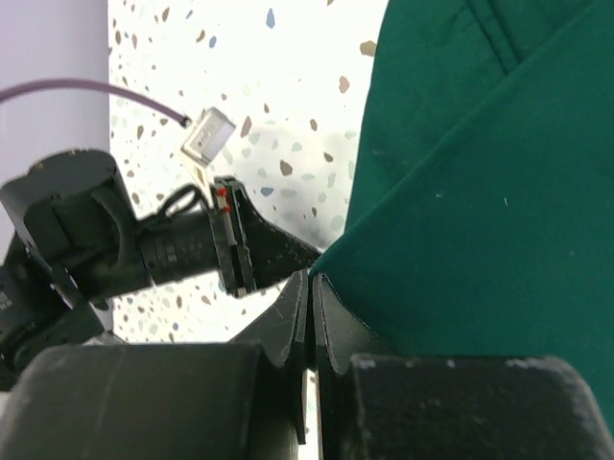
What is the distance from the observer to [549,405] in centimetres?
3.1

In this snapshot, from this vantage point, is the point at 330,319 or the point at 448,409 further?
the point at 330,319

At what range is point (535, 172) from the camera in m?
0.181

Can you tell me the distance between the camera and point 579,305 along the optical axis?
184 millimetres

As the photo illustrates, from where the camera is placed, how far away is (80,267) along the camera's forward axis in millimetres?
274

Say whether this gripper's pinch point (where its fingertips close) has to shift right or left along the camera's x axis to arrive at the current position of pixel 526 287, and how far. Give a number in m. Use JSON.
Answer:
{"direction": "right", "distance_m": 0.107}

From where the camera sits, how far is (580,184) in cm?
17.8

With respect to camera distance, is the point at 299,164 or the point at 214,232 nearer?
the point at 214,232

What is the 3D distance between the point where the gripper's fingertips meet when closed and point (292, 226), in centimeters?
28.1

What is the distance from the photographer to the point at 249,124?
437mm

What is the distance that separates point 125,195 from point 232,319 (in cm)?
28.2

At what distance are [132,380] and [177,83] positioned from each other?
533 mm

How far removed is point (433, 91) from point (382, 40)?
2.40 inches

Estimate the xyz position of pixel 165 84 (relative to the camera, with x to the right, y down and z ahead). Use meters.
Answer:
(-0.201, -0.204, 0.504)

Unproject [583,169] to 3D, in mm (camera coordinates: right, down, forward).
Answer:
(128, -32, 177)

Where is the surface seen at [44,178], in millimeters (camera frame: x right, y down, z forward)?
(-174, -37, 240)

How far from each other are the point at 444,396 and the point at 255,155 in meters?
0.429

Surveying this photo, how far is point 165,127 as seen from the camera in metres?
0.518

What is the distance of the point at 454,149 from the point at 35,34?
61.0cm

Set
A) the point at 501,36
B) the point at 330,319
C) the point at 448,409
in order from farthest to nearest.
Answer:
the point at 501,36 > the point at 330,319 > the point at 448,409

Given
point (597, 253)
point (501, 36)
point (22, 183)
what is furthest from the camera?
point (501, 36)

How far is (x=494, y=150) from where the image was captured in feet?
0.599

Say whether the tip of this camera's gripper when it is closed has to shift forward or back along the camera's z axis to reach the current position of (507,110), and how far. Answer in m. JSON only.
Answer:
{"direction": "forward", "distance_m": 0.031}

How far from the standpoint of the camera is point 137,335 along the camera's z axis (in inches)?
25.60

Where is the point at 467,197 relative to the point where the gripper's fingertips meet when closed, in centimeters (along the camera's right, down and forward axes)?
(7.7, -3.7, 3.7)

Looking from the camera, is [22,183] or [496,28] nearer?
[22,183]

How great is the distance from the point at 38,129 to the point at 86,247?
409mm
